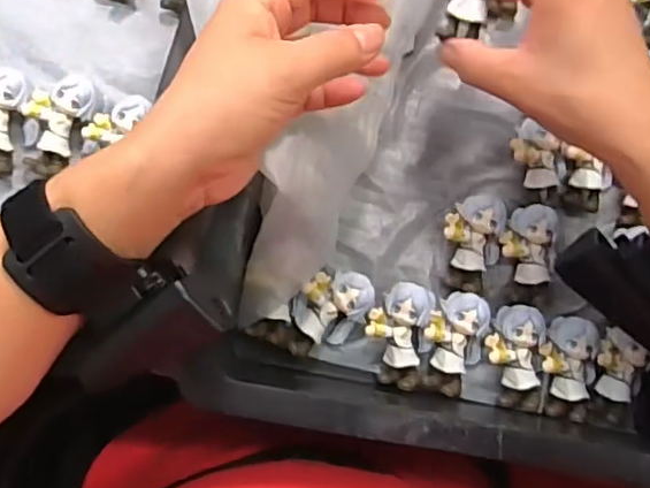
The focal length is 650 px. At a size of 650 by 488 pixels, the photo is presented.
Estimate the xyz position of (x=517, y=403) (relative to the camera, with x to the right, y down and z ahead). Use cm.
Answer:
(12.0, 9.9, 40.3)

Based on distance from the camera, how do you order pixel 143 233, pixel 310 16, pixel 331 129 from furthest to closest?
pixel 331 129
pixel 310 16
pixel 143 233

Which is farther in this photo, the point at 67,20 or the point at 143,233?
the point at 67,20

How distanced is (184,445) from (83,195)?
251 mm

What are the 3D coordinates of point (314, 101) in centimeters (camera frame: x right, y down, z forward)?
(-0.5, -7.1, 32.4)

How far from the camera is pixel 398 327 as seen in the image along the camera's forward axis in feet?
1.29

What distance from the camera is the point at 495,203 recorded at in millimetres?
407

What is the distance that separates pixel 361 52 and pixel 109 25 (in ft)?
0.69

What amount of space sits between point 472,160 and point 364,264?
10.4cm

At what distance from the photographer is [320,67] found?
0.26 meters

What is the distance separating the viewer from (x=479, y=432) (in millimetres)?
328

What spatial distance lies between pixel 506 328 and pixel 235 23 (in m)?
0.25

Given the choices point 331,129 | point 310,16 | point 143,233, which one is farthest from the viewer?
point 331,129

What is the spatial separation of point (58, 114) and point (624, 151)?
1.009 feet

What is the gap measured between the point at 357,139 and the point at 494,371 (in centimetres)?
17.3

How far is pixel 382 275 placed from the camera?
0.41 metres

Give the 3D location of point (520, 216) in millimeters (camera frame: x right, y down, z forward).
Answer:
(127, -18, 418)

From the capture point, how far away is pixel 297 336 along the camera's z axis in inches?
15.33

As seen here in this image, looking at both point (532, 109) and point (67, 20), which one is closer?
point (532, 109)

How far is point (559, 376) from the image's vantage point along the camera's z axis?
0.41 m

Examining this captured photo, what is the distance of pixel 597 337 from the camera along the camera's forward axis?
0.40 metres

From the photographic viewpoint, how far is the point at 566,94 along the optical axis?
0.30 meters
